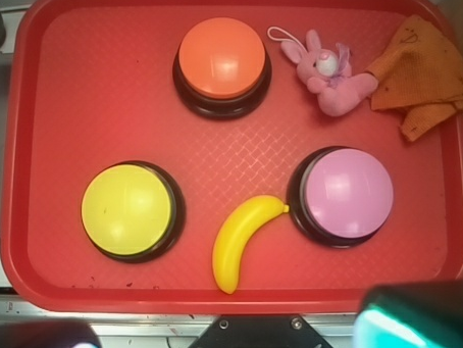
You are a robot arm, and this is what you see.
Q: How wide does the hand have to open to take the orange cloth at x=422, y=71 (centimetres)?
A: I'd put it at 7.9 centimetres.
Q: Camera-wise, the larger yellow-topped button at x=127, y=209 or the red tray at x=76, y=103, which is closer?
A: The larger yellow-topped button is the nearer one.
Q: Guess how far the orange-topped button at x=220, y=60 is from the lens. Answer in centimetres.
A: 27.1 centimetres or so.
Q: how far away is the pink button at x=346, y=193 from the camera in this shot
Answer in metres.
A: It's about 0.262 metres away.
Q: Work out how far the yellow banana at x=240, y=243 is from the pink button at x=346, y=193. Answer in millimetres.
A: ~93 millimetres
